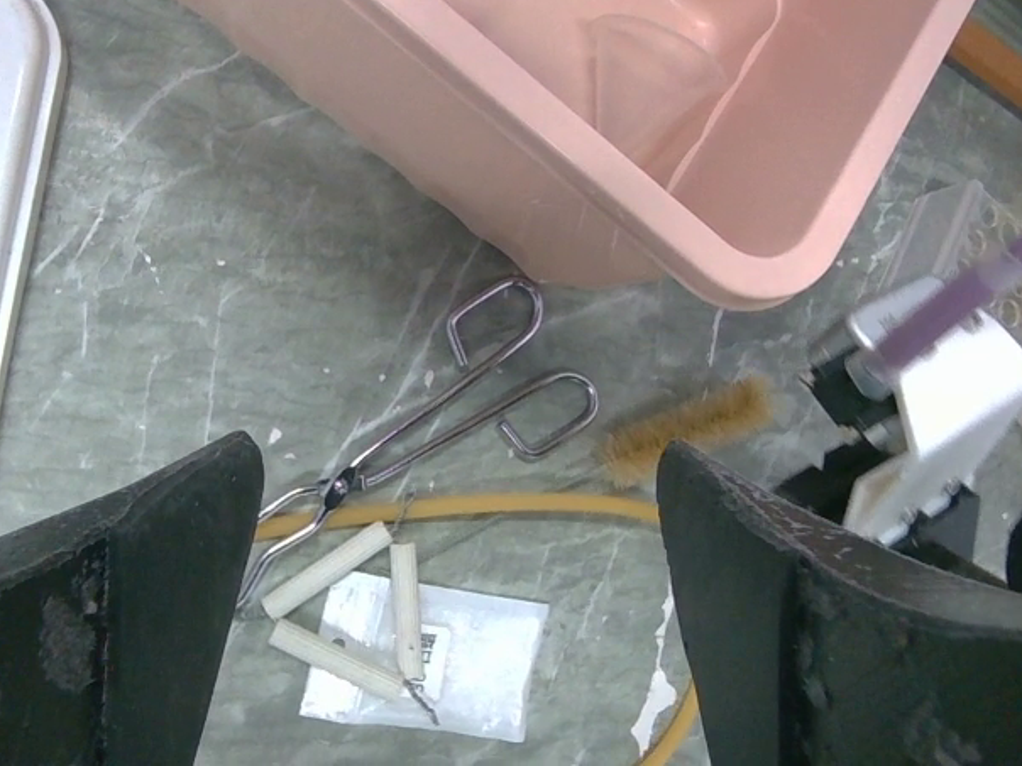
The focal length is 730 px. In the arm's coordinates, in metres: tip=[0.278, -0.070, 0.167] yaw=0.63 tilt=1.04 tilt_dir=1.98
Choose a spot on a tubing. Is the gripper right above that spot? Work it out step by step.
Tubing: pixel (500, 506)
Going straight down, the gripper lands at: (337, 446)
Gap right in the image ~ 0.071 m
Gap up in the image ~ -0.025 m
Image right, in the arm's axes = (cos(yaw), sin(yaw)) = (cos(0.63), sin(0.63)) = (0.808, 0.589)
Image up, in the arm's axes = (-sin(yaw), cos(yaw)) = (-0.589, 0.808)
Move = gap right * image right + gap up * image up = 0.071 * (0.808, 0.589) + (-0.025) * (-0.589, 0.808) = (0.072, 0.022) m
Target = tip + move = (0.278, -0.070) + (0.072, 0.022) = (0.350, -0.048) m
Length of the move = sqrt(0.072**2 + 0.022**2) = 0.075 m
Lined up (within 0.02 m)? 0.075 >= 0.02, so no
